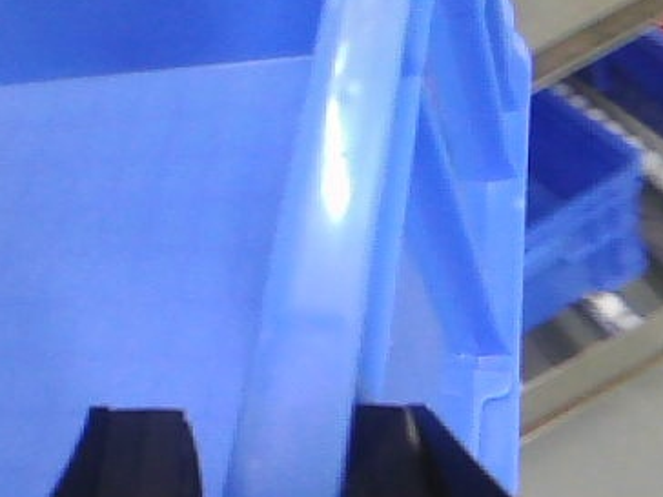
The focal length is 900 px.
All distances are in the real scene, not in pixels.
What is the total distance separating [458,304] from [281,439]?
0.458 feet

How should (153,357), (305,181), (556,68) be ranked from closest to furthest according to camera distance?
(305,181) → (153,357) → (556,68)

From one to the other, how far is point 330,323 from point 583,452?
103.8cm

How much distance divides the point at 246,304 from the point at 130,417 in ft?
0.740

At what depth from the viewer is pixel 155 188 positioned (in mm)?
352

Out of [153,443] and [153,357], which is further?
[153,357]

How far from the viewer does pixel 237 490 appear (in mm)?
104

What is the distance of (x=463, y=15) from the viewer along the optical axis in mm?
232

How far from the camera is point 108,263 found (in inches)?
13.30

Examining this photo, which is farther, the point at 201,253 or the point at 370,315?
the point at 201,253

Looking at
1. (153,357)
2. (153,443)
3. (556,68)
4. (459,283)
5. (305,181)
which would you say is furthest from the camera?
(556,68)

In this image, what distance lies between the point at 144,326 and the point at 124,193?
0.063 m

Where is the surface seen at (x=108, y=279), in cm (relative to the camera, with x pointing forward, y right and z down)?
(33.3, -8.3, 1.2)

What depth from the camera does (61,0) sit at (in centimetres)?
34.7

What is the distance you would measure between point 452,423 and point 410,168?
121mm

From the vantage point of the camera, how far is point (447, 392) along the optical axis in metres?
0.256

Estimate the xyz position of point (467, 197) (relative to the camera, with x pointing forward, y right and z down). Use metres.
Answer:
(0.266, 0.039, -0.015)

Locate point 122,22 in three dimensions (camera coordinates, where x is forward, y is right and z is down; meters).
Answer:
(0.350, -0.082, -0.089)

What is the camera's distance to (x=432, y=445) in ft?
0.348

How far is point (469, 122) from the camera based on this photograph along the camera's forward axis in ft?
0.856

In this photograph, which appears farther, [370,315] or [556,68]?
[556,68]

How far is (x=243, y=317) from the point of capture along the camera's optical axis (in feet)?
1.084

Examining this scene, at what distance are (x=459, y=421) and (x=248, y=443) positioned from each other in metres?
0.160
